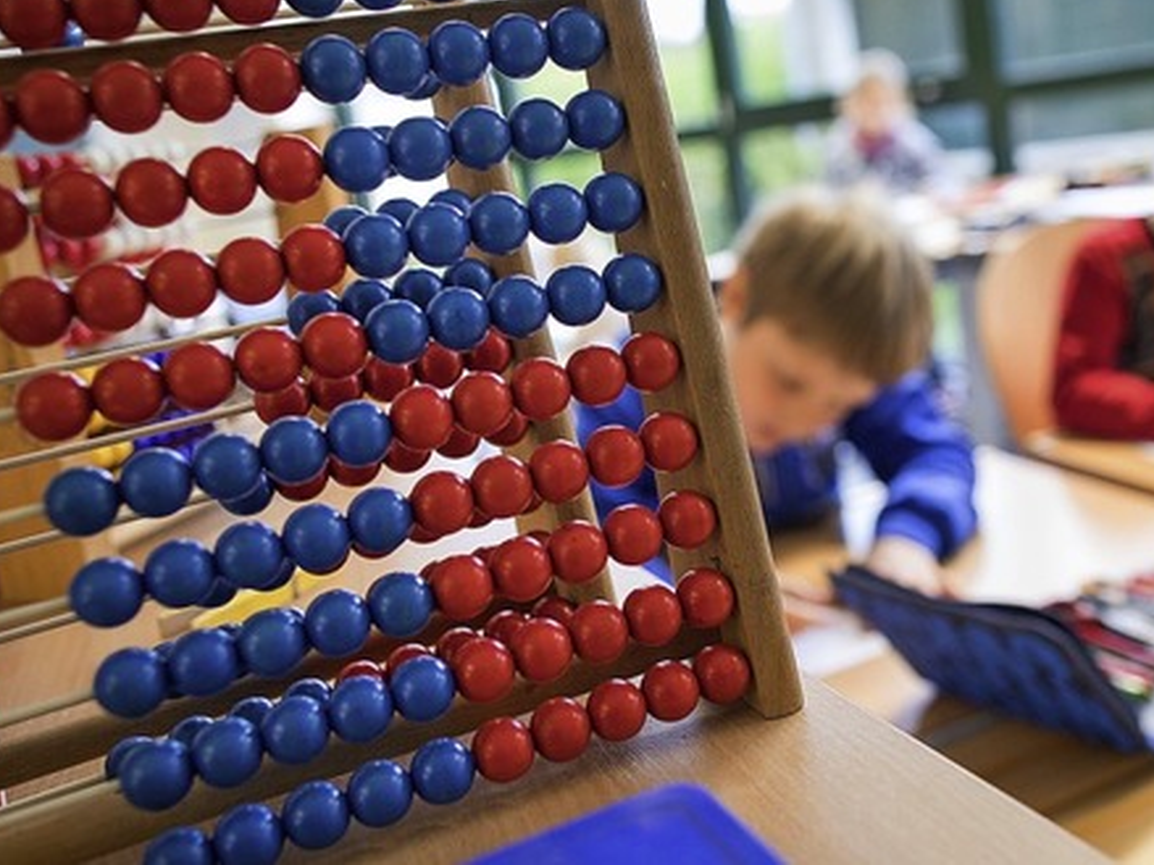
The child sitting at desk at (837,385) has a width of 33 cm.
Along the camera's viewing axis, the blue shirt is 170 cm out.
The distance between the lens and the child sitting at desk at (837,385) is 154 cm.
